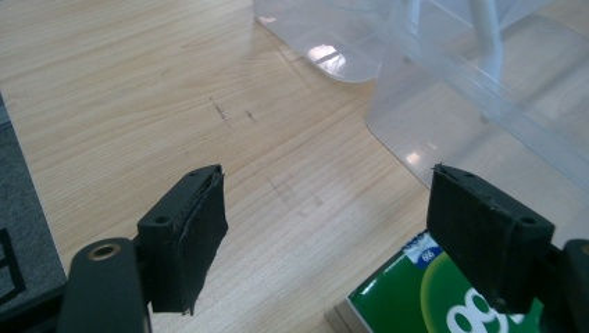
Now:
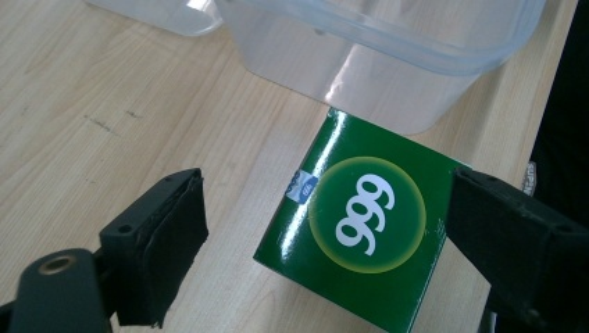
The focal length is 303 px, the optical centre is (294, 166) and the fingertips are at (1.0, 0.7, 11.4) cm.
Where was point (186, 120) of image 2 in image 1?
[295, 142]
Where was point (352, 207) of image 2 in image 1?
[472, 299]
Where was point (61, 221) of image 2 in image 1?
[142, 171]
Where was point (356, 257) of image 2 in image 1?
out of view
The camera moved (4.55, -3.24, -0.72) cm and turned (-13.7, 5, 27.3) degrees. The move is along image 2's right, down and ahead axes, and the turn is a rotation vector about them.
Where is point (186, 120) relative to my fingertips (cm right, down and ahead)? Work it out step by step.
Same point in image 1: (295, 142)
Lens distortion: small
Corrected for the turn = (295, 142) rotated by (13.7, -5, -27.3) degrees = (239, 78)
Parallax in x = 239 - 186 = 53 px
Pixels from centre = 239 - 294 = -55 px
Depth = (focal length * move right - pixels from centre * move ahead) / parallax = (303 * 4.55 - (-55) * (-0.72)) / 53 = (1378.65 - 39.6) / 53 = 1339.05 / 53 = 25.3 cm
Right of the camera = (x - centre x) * depth / focal length = (186 - 294) * 25.3 / 303 = -9.0 cm
Down from the camera = (y - centre y) * depth / focal length = (120 - 166) * 25.3 / 303 = -3.8 cm
From the fingertips = (right, down, depth) - fingertips = (-9.0, -3.8, 25.3) - (1.0, 0.7, 11.4) = (-10.0, -4.5, 13.9) cm
Between the fingers? no
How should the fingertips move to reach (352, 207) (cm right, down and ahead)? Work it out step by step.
Same point in image 1: (472, 299)
Lens distortion: small
Corrected for the turn = (472, 299) rotated by (13.7, -5, -27.3) degrees = (454, 138)
Parallax in x = 454 - 352 = 102 px
Pixels from centre = 454 - 294 = 160 px
Depth = (focal length * move right - pixels from centre * move ahead) / parallax = (303 * 4.55 - 160 * (-0.72)) / 102 = (1378.65 - (-115.2)) / 102 = 1493.85 / 102 = 14.6 cm
Right of the camera = (x - centre x) * depth / focal length = (352 - 294) * 14.6 / 303 = 2.8 cm
Down from the camera = (y - centre y) * depth / focal length = (207 - 166) * 14.6 / 303 = 2.0 cm
From the fingertips = (right, down, depth) - fingertips = (2.8, 2.0, 14.6) - (1.0, 0.7, 11.4) = (1.8, 1.3, 3.2) cm
Between the fingers? no
